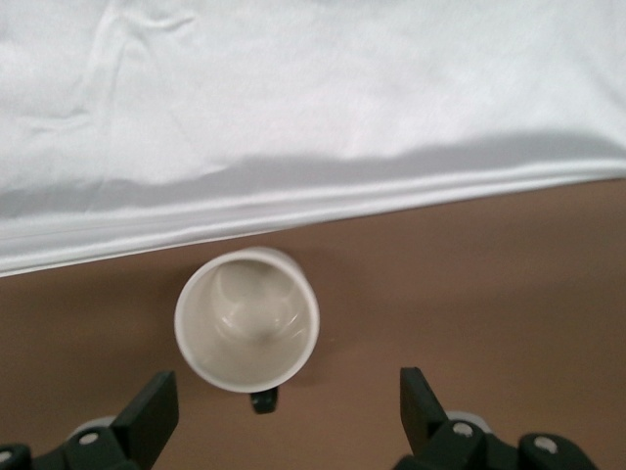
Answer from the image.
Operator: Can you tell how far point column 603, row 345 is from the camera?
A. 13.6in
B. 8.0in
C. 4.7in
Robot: A
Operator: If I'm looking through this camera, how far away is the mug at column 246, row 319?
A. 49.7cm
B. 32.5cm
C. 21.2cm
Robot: B
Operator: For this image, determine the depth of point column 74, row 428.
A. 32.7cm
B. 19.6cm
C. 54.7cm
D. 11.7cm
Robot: A
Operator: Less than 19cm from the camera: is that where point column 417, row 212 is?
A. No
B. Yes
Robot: A
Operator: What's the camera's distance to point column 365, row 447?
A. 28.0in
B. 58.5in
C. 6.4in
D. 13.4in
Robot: D
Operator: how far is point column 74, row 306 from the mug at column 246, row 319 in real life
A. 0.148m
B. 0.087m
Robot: A
